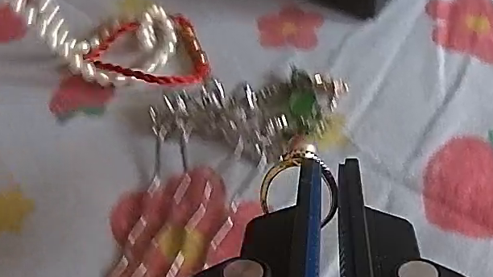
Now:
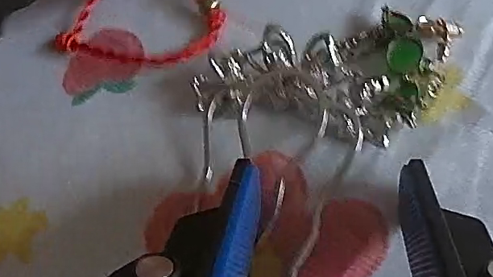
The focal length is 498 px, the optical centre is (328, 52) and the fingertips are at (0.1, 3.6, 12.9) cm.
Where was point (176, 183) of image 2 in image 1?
[134, 184]
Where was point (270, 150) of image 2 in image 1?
[202, 164]
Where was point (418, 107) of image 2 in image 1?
[308, 141]
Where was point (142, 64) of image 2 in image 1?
[113, 96]
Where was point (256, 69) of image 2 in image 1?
[196, 107]
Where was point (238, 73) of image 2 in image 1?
[183, 108]
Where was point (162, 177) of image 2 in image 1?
[124, 180]
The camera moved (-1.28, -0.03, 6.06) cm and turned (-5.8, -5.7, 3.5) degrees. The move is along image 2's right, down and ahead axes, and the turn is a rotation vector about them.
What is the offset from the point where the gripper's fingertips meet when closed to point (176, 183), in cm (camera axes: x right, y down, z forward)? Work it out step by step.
Same point in image 1: (134, 184)
Lens distortion: too large to triangulate
Depth ≈ 14.0 cm
Right of the camera ≈ -4.5 cm
Down from the camera ≈ 3.9 cm
From the fingertips = (right, down, depth) - fingertips = (-4.5, 3.9, 14.0) - (0.1, 3.6, 12.9) = (-4.6, 0.3, 1.1) cm
Between the fingers? maybe
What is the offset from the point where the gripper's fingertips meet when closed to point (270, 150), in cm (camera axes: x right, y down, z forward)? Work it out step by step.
Same point in image 1: (202, 164)
Lens distortion: too large to triangulate
Depth ≈ 14.4 cm
Right of the camera = (x - centre x) · depth / focal length = (270 - 328) · 14.4 / 498 = -1.7 cm
Down from the camera = (y - centre y) · depth / focal length = (150 - 52) · 14.4 / 498 = 2.8 cm
From the fingertips = (right, down, depth) - fingertips = (-1.7, 2.8, 14.4) - (0.1, 3.6, 12.9) = (-1.8, -0.8, 1.5) cm
Between the fingers? no
